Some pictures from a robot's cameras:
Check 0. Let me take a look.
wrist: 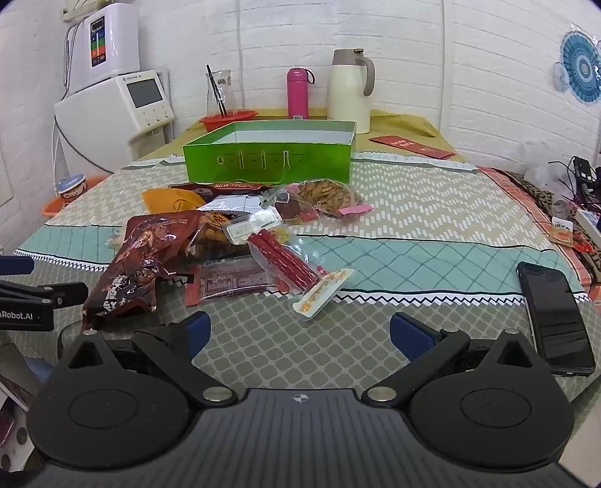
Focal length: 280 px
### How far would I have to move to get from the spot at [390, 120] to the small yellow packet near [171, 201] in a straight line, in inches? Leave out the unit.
29.7

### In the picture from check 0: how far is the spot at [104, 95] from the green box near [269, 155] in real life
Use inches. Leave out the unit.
28.4

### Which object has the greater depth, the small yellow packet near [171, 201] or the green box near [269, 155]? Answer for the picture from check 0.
green box

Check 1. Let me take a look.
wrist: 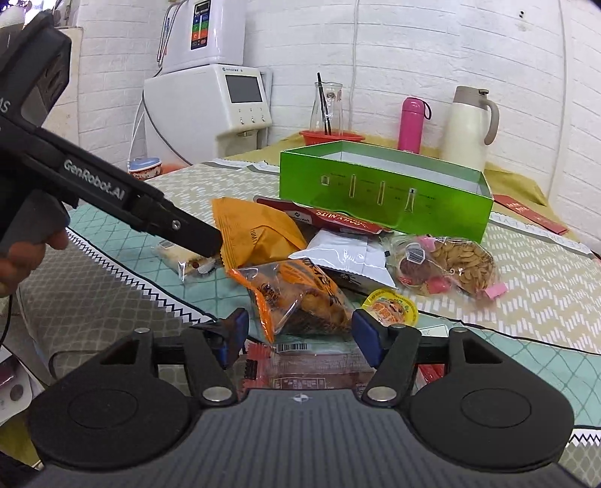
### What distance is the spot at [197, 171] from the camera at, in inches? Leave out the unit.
21.3

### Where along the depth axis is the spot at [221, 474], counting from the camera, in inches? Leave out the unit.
1.3

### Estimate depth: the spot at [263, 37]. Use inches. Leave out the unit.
31.2

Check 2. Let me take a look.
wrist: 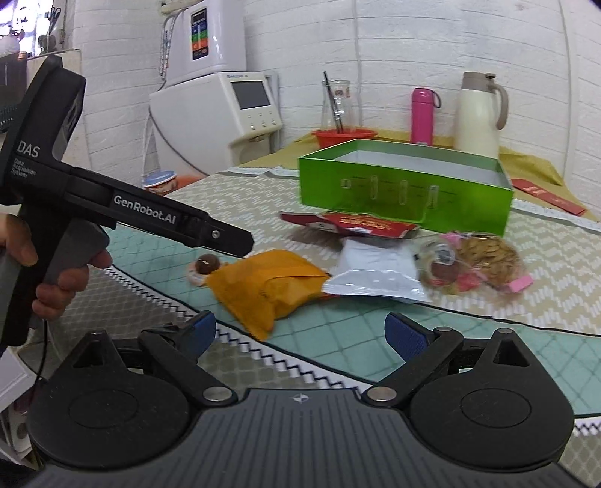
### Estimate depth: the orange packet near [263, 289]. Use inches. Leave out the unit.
7.9

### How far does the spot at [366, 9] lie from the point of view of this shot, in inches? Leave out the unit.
23.9

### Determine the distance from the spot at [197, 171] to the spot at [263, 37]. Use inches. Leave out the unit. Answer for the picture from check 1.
25.3

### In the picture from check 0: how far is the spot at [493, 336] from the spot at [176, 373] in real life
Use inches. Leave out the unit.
8.8

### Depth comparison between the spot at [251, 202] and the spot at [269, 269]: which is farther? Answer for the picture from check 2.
spot at [251, 202]

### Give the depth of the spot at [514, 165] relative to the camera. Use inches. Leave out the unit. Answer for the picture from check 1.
24.4

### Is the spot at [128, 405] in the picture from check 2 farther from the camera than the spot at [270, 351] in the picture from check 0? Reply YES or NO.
NO

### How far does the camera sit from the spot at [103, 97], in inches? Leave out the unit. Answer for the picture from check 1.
29.3

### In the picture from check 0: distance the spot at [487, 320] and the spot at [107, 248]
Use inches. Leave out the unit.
16.8

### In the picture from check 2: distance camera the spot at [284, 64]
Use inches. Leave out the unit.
32.0

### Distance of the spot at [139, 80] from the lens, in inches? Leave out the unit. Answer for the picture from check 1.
33.5

